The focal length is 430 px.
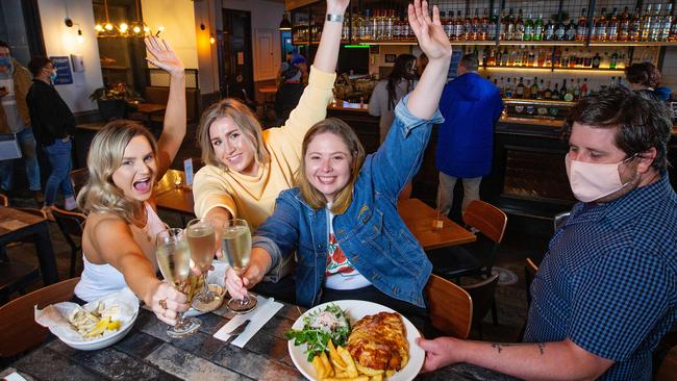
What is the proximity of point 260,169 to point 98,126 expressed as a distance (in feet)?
22.2

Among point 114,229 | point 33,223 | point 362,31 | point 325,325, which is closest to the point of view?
point 325,325

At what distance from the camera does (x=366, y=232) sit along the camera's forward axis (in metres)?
1.83

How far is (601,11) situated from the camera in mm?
5980

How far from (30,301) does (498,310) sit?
2.89 metres

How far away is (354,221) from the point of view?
1833 millimetres

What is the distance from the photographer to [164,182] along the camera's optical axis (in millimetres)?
3650

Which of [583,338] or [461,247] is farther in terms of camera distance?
[461,247]

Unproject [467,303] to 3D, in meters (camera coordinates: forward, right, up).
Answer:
(1.70, 0.51, -0.45)

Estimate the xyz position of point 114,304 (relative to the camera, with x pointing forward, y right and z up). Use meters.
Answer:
(1.47, -0.77, -0.39)

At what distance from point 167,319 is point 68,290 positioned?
0.96 m

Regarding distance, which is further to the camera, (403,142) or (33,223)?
(33,223)

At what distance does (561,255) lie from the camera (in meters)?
1.33

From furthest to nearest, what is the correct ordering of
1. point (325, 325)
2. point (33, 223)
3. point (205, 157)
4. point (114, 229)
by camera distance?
1. point (33, 223)
2. point (205, 157)
3. point (114, 229)
4. point (325, 325)

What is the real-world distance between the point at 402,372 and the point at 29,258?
4169mm

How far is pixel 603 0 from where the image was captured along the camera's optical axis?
6.05 m

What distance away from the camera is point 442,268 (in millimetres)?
2750

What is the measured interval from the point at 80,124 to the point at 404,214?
7.09 m

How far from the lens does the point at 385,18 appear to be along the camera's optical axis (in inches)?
242

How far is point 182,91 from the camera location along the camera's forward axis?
8.17ft

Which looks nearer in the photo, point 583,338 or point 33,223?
point 583,338

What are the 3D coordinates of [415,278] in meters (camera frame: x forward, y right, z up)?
(1.87, 0.33, -0.38)

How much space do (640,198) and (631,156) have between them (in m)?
0.12
